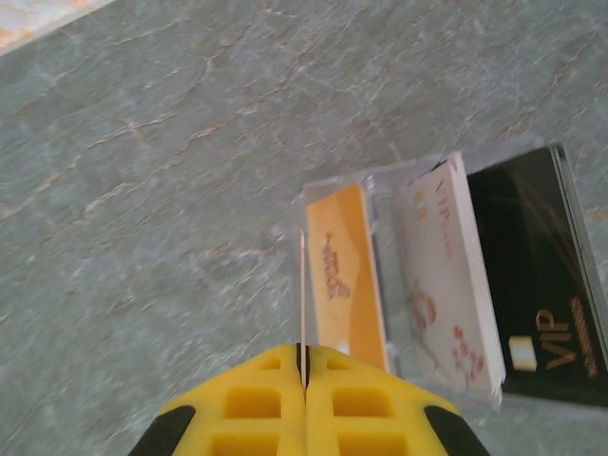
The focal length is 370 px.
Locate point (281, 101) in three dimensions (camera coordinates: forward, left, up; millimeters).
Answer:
(236, 17, 79)

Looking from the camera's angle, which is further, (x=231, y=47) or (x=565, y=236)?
(x=231, y=47)

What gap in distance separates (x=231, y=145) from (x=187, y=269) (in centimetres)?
8.2

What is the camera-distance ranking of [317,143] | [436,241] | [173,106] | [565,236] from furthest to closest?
[173,106] → [317,143] → [436,241] → [565,236]

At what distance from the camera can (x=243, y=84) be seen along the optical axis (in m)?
0.24

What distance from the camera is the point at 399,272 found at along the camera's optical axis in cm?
20.3

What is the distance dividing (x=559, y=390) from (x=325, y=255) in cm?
10.3

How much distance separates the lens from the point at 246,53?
24.8 centimetres

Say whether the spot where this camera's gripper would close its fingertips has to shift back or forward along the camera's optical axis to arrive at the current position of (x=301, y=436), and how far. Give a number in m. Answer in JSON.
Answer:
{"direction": "back", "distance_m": 0.038}

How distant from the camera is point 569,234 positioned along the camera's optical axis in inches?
5.00

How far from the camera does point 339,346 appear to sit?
16.8cm

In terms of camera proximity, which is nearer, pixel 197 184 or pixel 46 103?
pixel 197 184

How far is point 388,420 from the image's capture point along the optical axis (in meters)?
0.06

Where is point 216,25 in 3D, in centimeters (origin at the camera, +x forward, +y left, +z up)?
(25.6, 6.4, 13.9)

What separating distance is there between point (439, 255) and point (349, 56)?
5.78 inches

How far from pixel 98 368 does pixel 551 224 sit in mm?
252

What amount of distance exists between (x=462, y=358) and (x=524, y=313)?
2.9 cm

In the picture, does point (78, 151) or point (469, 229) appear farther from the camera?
point (78, 151)

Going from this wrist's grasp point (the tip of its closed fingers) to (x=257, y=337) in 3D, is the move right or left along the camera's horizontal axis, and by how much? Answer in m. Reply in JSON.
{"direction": "left", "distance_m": 0.029}

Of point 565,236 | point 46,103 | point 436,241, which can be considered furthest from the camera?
point 46,103

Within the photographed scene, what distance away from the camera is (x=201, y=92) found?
24.8 cm

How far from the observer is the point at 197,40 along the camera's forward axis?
25.7 centimetres

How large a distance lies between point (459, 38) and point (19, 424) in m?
0.36

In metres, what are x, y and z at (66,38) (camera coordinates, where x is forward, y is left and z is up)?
(0.280, 0.183, 0.142)

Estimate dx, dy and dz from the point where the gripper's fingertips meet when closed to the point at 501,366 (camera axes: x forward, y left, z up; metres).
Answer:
(0.034, -0.066, -0.014)

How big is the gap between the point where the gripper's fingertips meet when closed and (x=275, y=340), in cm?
12.1

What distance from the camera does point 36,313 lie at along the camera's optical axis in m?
0.24
